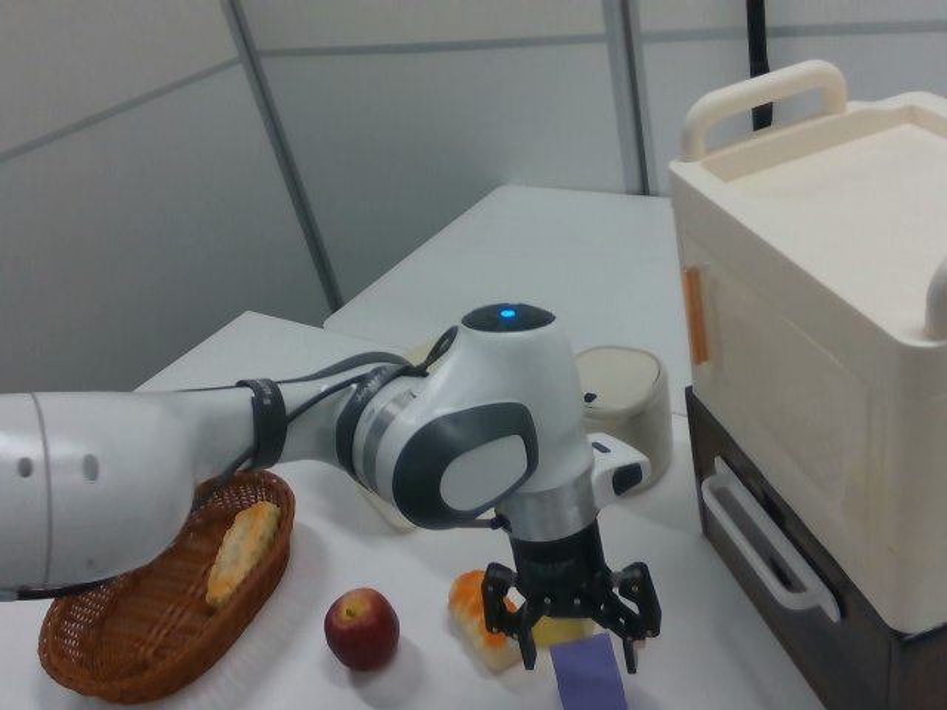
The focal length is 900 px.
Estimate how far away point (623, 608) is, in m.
0.772
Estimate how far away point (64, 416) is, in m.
0.484
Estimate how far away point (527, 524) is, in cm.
69.1
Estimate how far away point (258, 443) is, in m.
0.650
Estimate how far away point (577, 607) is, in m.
0.749
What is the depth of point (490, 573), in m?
0.782
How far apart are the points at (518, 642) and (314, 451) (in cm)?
27.0
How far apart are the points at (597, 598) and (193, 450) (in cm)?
37.3
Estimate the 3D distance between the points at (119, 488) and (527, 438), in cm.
27.4
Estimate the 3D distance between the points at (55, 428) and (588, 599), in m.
0.450
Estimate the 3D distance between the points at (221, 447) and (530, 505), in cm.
23.1
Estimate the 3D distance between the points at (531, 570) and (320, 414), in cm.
21.1
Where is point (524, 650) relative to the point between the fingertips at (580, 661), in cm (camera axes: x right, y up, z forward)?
-5.1, 1.2, -0.5
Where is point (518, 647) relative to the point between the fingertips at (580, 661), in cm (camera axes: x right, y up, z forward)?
-5.6, 1.3, 0.1
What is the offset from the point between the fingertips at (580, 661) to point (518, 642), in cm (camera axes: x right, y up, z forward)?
-5.6, 1.8, -0.2
